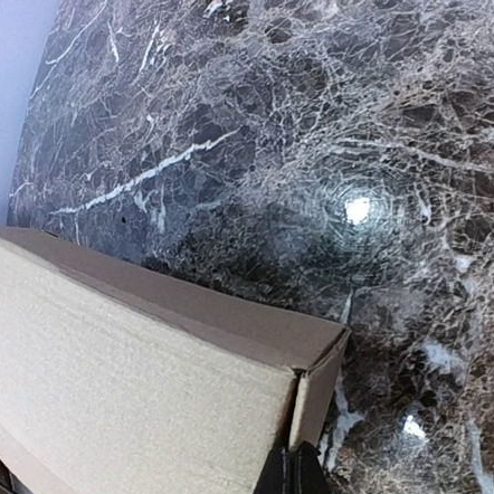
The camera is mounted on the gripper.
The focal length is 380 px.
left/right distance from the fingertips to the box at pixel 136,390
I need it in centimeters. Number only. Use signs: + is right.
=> -4.6
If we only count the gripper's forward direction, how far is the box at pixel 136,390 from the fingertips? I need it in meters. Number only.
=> 0.016
